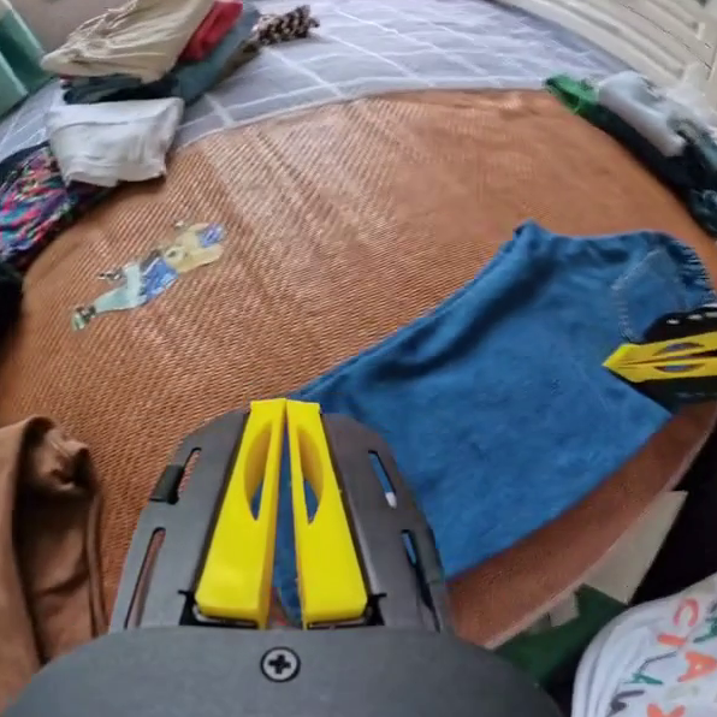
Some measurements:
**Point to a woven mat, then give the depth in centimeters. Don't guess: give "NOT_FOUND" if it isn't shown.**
(330, 214), 61.1 centimeters

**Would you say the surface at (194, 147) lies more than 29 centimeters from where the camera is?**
Yes.

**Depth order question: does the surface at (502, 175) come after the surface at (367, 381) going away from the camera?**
Yes.

